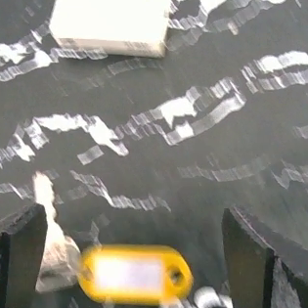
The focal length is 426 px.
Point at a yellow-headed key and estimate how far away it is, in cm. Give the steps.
Location: (135, 274)
Opposite edges: (77, 275), (191, 275)
Size in pixels = 191 - 77 = 114 px
Real size ≈ 5.0 cm
Depth = focal length * real size / size in pixels = 426 * 5.0 / 114 = 18.7 cm
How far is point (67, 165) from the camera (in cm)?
20.7
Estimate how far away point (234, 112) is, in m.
0.207
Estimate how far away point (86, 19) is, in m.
0.216
